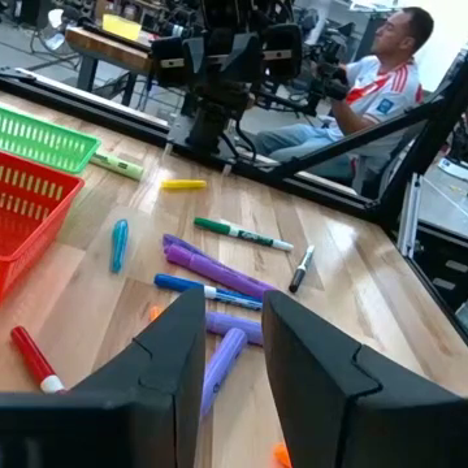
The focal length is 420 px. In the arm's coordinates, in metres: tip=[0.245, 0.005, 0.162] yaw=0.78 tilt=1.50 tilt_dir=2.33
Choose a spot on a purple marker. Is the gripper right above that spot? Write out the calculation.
Purple marker: at (221, 363)
Spot straight below the gripper: below the picture
Error right in the picture: about 0.052 m
Error up in the picture: about 0.155 m
Picture right, in the arm's axes = (cos(yaw), sin(yaw)) = (cos(0.78), sin(0.78)) = (0.711, 0.703)
Picture up, in the arm's axes = (-sin(yaw), cos(yaw)) = (-0.703, 0.711)
Move = error right * picture right + error up * picture up = 0.052 * (0.711, 0.703) + 0.155 * (-0.703, 0.711) = (-0.072, 0.147) m
New position = tip + move = (0.245, 0.005) + (-0.072, 0.147) = (0.173, 0.152) m
Distance to move = sqrt((-0.072)^2 + 0.147^2) = 0.164 m
Lined up (within 0.02 m)? 0.164 >= 0.02, so no
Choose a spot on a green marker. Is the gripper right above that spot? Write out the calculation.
Green marker: at (204, 222)
Spot straight below the gripper: below the picture
Error right in the picture: about 0.035 m
Error up in the picture: about 0.394 m
Picture right, in the arm's axes = (cos(yaw), sin(yaw)) = (cos(0.78), sin(0.78)) = (0.711, 0.703)
Picture up, in the arm's axes = (-sin(yaw), cos(yaw)) = (-0.703, 0.711)
Move = error right * picture right + error up * picture up = 0.035 * (0.711, 0.703) + 0.394 * (-0.703, 0.711) = (-0.252, 0.305) m
New position = tip + move = (0.245, 0.005) + (-0.252, 0.305) = (-0.007, 0.310) m
Distance to move = sqrt((-0.252)^2 + 0.305^2) = 0.396 m
Lined up (within 0.02 m)? 0.396 >= 0.02, so no
